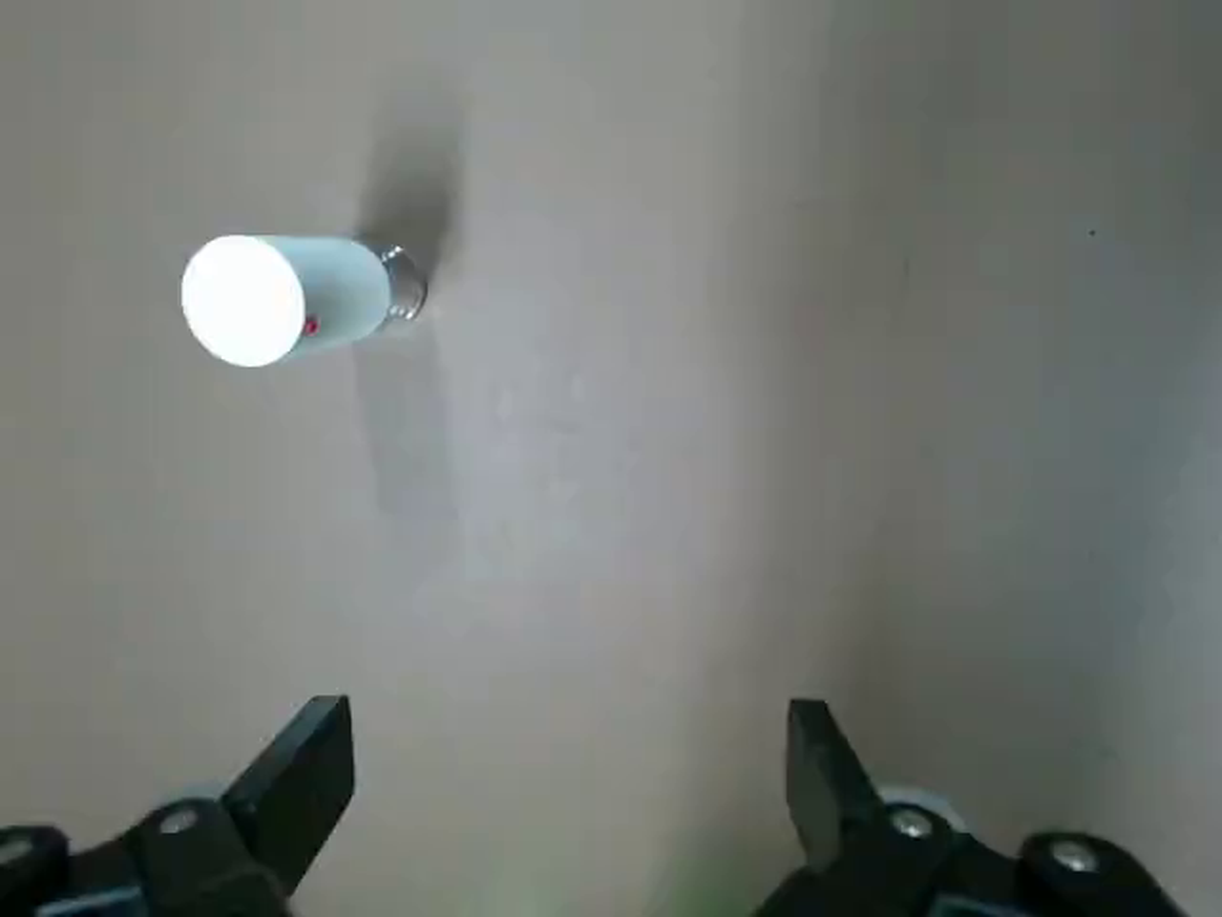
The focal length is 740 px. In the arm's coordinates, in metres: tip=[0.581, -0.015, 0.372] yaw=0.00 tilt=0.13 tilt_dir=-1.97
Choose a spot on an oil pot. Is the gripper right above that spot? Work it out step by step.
Oil pot: at (287, 298)
Going straight down, the gripper lands at: (638, 410)
Gap right in the image ≈ -0.153 m
Gap up in the image ≈ 0.081 m
Image right, in the arm's axes = (cos(yaw), sin(yaw)) = (cos(0.00), sin(0.00)) = (1.000, 0.000)
Image up, in the arm's axes = (-sin(yaw), cos(yaw)) = (0.000, 1.000)
Move = gap right × image right + gap up × image up = -0.153 × (1.000, 0.000) + 0.081 × (0.000, 1.000) = (-0.153, 0.081) m
New position = tip + move = (0.581, -0.015) + (-0.153, 0.081) = (0.428, 0.066) m
Distance to move = √((-0.153)² + 0.081²) = 0.173 m
Lined up (within 0.02 m)? 0.173 ≥ 0.02, so no
